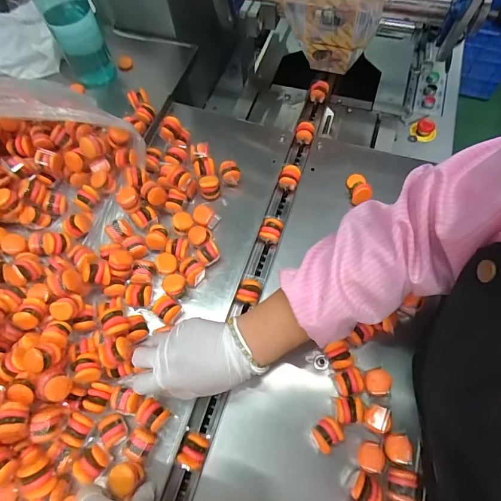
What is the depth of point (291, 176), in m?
0.559
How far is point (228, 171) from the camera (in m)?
0.540
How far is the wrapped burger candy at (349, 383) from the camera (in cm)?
42.4
